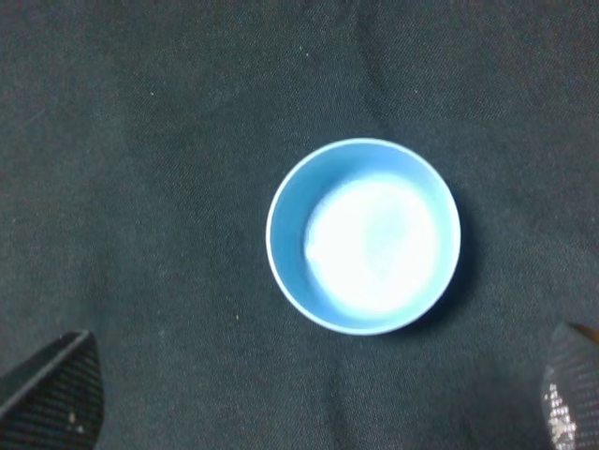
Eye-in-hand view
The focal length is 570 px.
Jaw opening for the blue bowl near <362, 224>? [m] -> 0.112m
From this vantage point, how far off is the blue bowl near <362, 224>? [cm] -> 38.3cm
